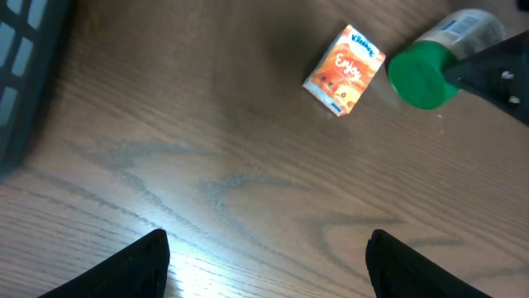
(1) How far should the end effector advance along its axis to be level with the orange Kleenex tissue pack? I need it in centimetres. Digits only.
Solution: 18
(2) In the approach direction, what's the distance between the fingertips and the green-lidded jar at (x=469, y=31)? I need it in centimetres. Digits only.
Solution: 19
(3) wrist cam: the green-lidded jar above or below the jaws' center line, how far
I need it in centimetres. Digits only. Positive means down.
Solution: -6
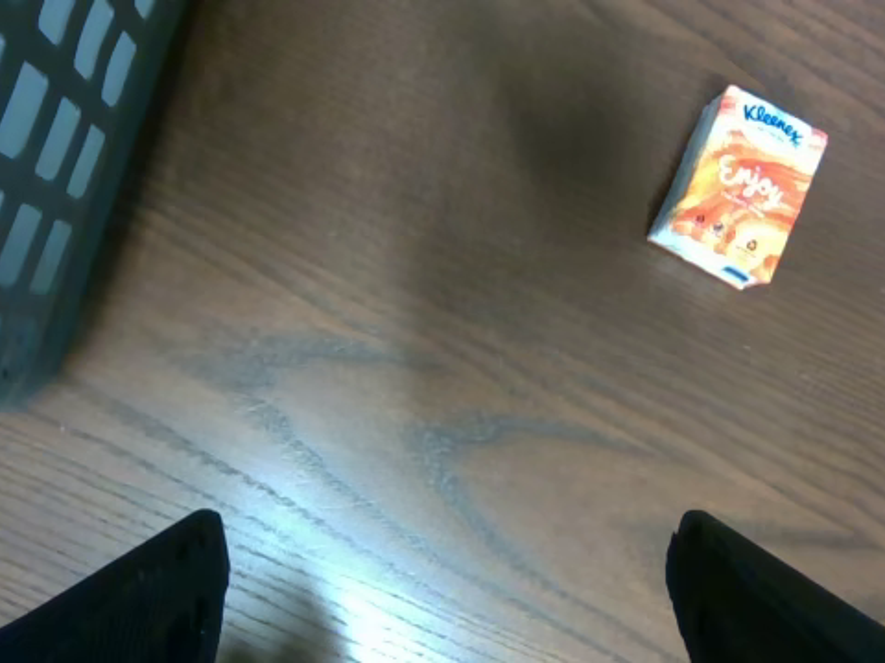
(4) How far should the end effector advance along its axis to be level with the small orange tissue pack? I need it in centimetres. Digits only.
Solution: 17
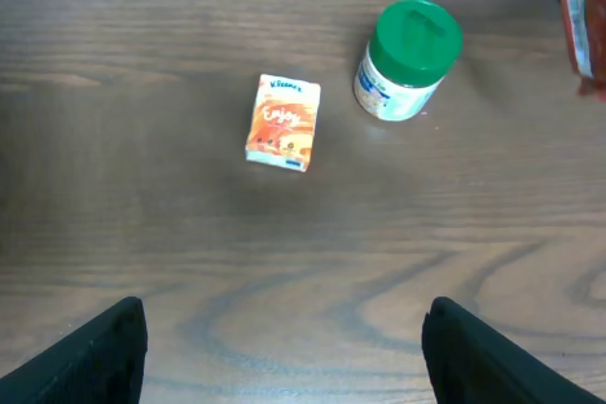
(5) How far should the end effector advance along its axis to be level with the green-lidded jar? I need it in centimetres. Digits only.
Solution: 25
